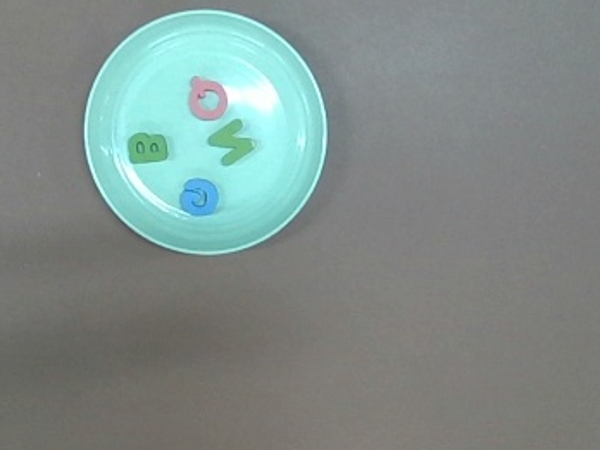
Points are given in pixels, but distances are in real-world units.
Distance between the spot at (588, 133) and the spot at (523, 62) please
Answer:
0.084 metres
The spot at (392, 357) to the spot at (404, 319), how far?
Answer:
0.036 metres
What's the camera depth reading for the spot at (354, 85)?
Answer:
0.567 metres
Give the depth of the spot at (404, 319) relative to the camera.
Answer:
0.598 metres
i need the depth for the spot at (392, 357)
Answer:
0.603 metres
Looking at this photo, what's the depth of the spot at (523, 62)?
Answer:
0.571 metres
